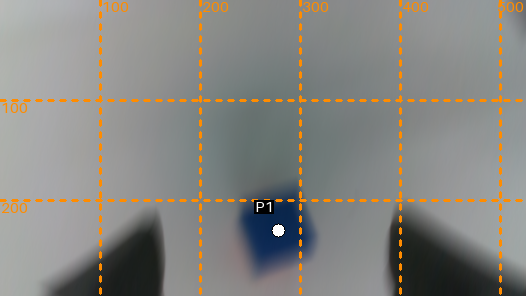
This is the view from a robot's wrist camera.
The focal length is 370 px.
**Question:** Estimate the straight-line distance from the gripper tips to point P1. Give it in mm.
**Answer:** 181 mm.

